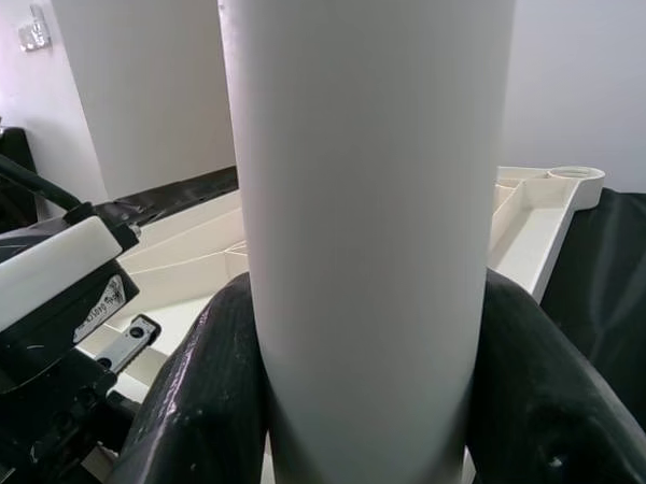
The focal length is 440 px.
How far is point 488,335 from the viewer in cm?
6.5

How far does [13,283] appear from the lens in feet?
0.294

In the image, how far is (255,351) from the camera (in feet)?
0.210

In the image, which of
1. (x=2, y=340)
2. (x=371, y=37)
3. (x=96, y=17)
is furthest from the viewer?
(x=96, y=17)

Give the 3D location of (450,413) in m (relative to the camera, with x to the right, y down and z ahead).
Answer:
(0.019, 0.026, 0.065)

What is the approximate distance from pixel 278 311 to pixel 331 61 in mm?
34

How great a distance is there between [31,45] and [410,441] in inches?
44.39

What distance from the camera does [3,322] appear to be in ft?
0.287

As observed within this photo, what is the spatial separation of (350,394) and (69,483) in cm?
11.6

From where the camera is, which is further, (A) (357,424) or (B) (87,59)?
(B) (87,59)

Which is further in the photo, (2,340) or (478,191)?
(2,340)

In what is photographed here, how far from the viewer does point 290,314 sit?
0.197ft

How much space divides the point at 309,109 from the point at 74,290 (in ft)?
0.249

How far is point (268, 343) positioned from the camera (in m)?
0.064

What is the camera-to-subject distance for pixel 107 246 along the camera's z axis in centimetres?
10.5

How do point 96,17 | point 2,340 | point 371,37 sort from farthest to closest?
1. point 96,17
2. point 2,340
3. point 371,37

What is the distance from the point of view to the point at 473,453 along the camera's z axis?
2.66 inches

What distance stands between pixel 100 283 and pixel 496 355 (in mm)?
89

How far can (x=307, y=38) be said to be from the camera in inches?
2.06

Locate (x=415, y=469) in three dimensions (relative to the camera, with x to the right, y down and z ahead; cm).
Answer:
(1.3, 3.3, 6.3)

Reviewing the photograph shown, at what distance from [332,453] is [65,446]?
0.324 ft

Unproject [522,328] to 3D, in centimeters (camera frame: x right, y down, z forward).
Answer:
(2.9, 1.3, 6.3)
